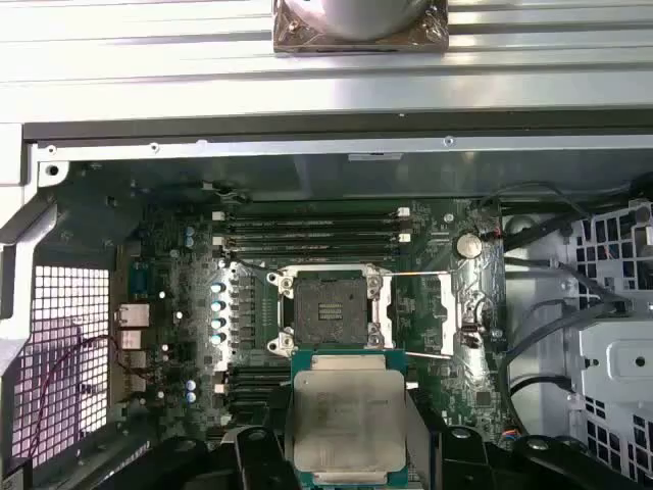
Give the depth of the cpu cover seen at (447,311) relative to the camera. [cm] Roughly 32.8 cm.
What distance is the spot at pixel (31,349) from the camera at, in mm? Roughly 221 mm from the viewpoint.
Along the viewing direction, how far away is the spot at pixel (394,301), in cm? I'd say 32.9 cm.
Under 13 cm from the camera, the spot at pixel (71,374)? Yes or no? No
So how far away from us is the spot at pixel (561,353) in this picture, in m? It's 0.337 m away.
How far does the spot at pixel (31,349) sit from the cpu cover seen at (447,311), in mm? Best guess: 283 mm.
